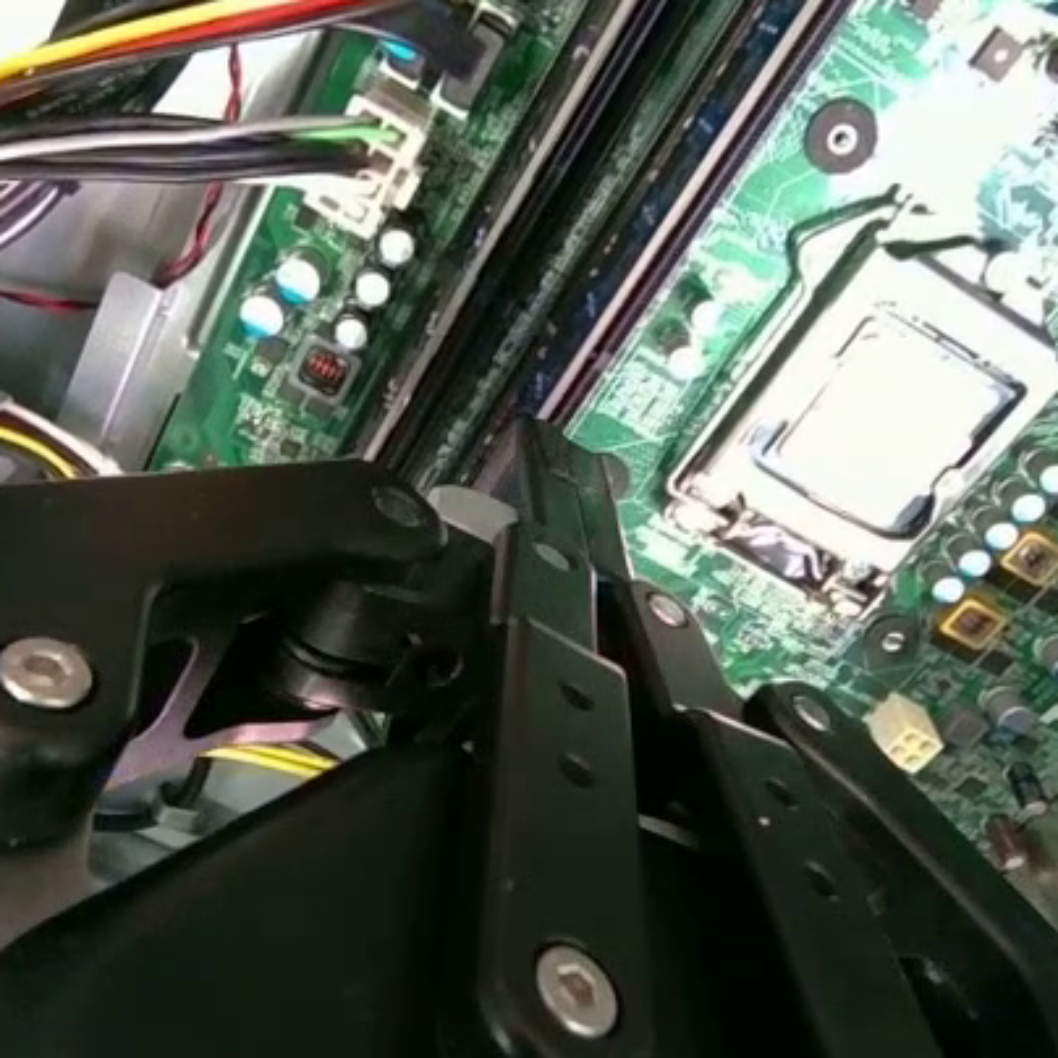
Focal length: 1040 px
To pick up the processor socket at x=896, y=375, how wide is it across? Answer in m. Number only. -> 0.052
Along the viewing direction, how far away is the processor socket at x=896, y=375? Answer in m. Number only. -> 0.189
